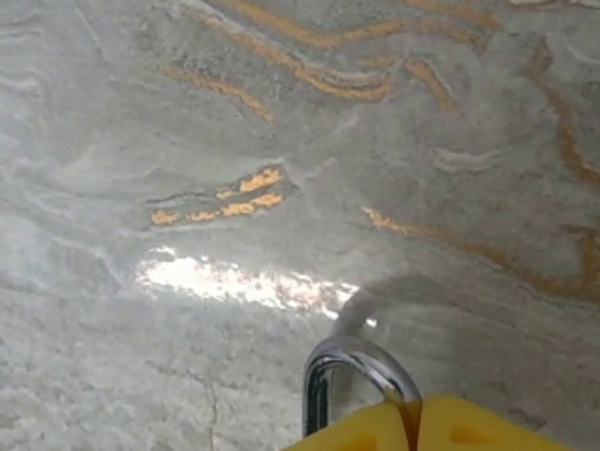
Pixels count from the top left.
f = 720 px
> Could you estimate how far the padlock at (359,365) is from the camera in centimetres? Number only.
10.2
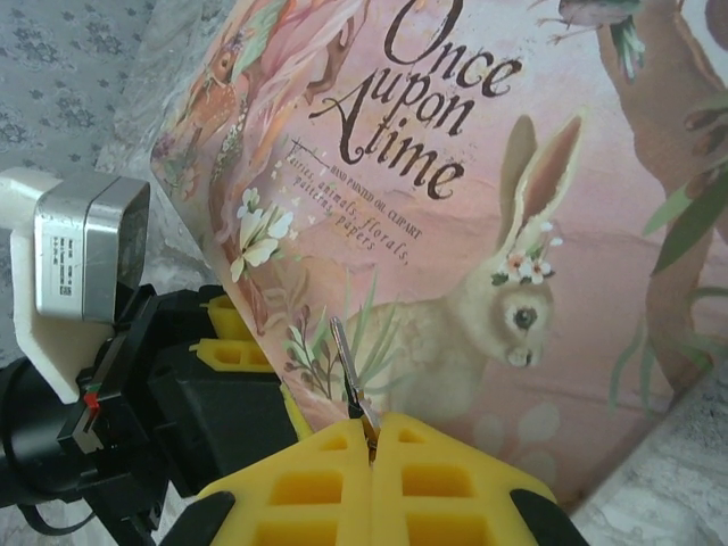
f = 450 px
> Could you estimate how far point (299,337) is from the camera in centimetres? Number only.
13.0
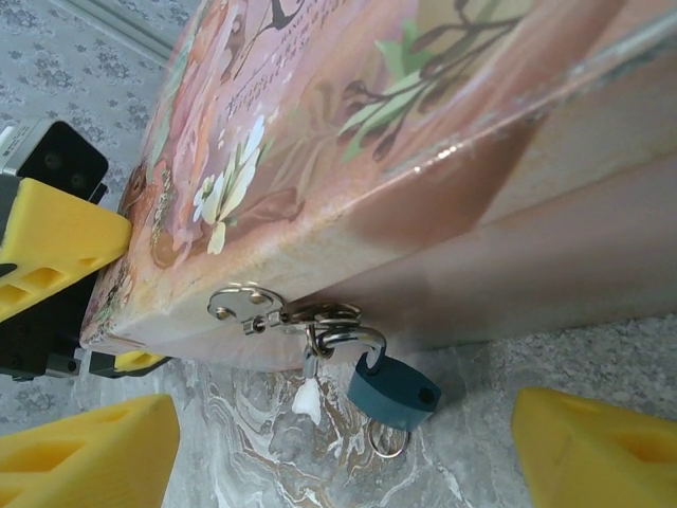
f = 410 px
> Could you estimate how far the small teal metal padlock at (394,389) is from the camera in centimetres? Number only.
11.6
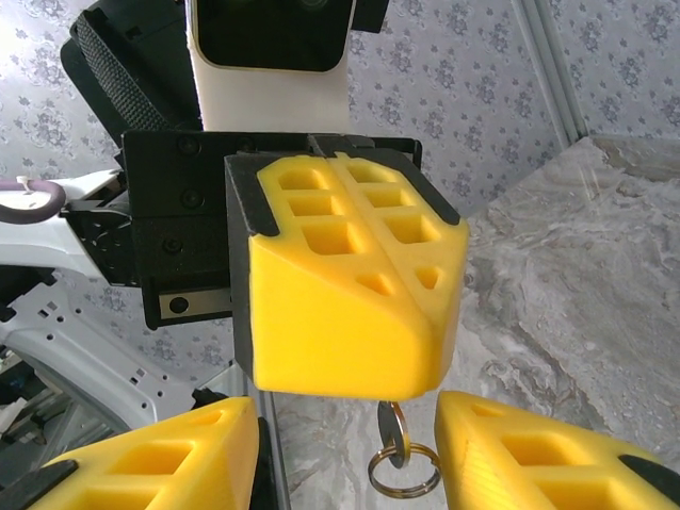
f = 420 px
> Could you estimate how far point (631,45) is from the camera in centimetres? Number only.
60.8
